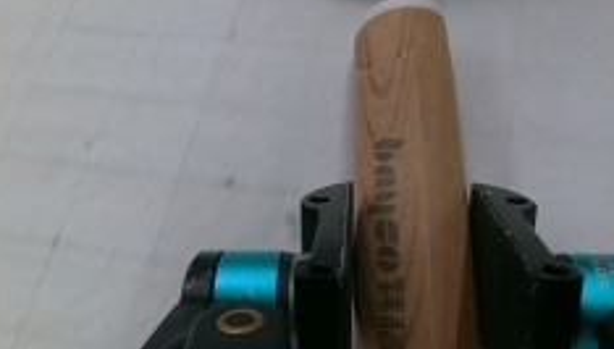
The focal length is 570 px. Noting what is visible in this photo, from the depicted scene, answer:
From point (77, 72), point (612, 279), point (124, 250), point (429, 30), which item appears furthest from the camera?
point (77, 72)

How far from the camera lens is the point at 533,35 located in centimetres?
13.4

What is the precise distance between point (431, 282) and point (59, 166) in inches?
3.89

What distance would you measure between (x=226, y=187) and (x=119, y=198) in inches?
1.00

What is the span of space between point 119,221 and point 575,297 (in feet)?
0.325

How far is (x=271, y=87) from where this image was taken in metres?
0.140

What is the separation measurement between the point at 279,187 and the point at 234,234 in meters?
0.014

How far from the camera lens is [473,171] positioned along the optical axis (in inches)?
4.73

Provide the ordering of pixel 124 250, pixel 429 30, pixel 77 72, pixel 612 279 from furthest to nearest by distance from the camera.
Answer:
1. pixel 77 72
2. pixel 124 250
3. pixel 429 30
4. pixel 612 279

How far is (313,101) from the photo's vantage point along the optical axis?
0.447 feet

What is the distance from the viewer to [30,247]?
133 millimetres

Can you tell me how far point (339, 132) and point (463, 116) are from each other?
28 mm

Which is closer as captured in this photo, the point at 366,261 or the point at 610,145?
the point at 366,261

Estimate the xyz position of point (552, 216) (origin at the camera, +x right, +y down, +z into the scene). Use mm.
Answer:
(50, 9, 113)

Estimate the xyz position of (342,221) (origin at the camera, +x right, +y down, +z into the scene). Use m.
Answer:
(0.005, 0.007, 0.084)

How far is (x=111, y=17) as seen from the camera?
16.1 centimetres

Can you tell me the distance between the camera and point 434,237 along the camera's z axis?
85mm

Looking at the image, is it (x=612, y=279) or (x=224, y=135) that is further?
(x=224, y=135)

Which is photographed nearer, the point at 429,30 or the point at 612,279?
the point at 612,279

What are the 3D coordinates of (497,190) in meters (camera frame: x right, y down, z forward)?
(0.031, 0.003, 0.092)

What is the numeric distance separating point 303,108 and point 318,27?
0.080 ft

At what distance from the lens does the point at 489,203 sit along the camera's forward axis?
85mm

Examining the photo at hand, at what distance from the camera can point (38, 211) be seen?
13.7 centimetres
